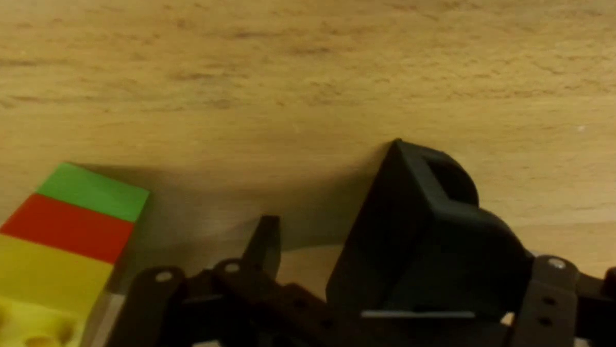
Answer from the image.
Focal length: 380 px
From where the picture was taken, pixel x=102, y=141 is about 5.1 in away.
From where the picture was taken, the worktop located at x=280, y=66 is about 4.7 in away.
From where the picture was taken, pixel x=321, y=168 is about 5.6 in away.
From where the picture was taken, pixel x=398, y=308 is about 5.0 in away.
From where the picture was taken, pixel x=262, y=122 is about 5.1 in away.
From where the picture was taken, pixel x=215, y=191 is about 5.7 in away.
